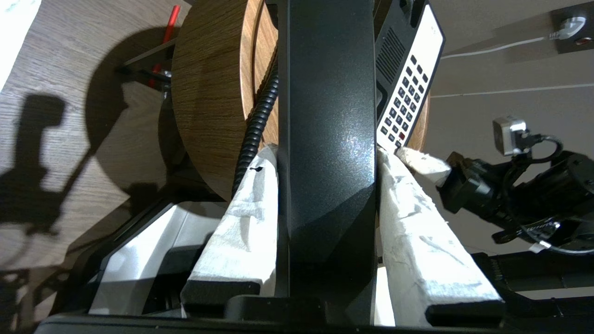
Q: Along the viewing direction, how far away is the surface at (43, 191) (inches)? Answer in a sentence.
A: The estimated depth of the surface at (43, 191) from the camera is 24.5 inches.
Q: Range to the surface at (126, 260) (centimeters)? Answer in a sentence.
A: Seen from the camera, the surface at (126, 260) lies at a depth of 54.2 centimeters.
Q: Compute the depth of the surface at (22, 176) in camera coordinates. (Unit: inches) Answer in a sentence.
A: Seen from the camera, the surface at (22, 176) lies at a depth of 23.4 inches.
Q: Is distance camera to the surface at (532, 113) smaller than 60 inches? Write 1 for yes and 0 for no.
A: 1
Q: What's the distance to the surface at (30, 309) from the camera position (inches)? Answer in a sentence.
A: Along the camera's viewing axis, the surface at (30, 309) is 25.3 inches out.
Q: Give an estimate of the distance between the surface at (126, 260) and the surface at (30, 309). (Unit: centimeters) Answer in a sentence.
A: The segment joining the surface at (126, 260) and the surface at (30, 309) has a length of 31.3 centimeters.
